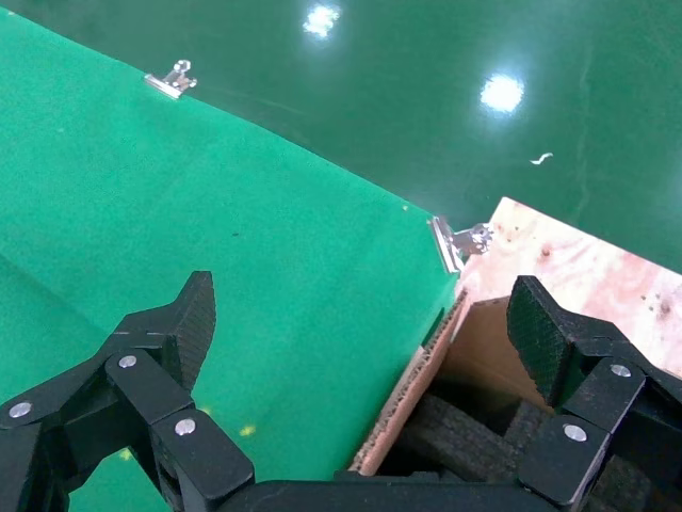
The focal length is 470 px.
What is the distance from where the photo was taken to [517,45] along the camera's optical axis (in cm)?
61.9

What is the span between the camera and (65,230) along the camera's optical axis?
0.595 meters

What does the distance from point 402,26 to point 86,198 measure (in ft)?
1.614

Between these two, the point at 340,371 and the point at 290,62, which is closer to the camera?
the point at 340,371

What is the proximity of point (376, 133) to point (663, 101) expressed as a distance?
352 mm

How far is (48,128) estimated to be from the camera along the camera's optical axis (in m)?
0.668

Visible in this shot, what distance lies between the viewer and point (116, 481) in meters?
0.475

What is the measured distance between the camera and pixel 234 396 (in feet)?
1.616

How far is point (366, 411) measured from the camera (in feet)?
1.547

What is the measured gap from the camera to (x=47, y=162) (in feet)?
2.110

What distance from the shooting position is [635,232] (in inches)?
20.19

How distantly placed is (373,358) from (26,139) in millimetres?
590

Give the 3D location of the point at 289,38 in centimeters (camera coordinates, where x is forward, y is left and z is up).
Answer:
(68.3, 7.6, 31.8)

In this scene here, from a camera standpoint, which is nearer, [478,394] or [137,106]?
[478,394]

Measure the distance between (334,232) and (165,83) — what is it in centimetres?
35.4

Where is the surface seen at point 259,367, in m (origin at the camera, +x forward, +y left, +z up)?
(0.502, 0.089, -0.121)

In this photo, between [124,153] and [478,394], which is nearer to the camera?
[478,394]

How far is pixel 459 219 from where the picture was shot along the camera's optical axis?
1.784ft

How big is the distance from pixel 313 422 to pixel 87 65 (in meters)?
0.635

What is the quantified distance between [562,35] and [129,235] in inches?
24.54

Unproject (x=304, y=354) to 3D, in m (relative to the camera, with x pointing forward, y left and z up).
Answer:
(0.502, 0.040, -0.107)
